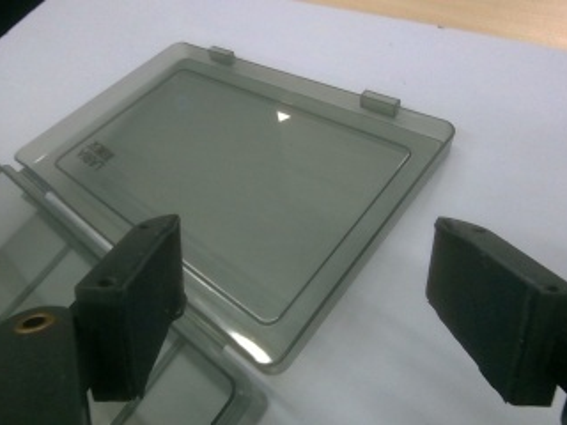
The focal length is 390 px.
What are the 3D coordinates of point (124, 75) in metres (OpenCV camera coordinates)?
(-0.119, -0.103, 0.284)

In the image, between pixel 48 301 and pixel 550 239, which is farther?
pixel 48 301

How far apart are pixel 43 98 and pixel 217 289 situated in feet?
0.78

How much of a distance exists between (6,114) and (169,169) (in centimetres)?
18.2

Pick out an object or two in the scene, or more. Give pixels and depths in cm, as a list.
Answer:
- open lid (241, 177): 20.7 cm

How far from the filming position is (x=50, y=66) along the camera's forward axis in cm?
31.6

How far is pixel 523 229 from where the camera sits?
0.520 feet

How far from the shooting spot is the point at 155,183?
221 mm

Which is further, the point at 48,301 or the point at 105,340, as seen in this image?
the point at 48,301

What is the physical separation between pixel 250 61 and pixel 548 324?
0.23 meters

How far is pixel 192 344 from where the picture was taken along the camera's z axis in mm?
166

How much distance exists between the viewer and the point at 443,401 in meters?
0.14

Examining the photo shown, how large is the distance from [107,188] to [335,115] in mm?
141

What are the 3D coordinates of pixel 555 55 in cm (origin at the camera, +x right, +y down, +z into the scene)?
(13.6, -7.9, 19.6)

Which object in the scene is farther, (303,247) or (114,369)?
(303,247)

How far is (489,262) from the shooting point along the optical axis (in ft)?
0.26

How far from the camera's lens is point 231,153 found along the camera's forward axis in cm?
21.8

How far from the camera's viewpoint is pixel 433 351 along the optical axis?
144 millimetres
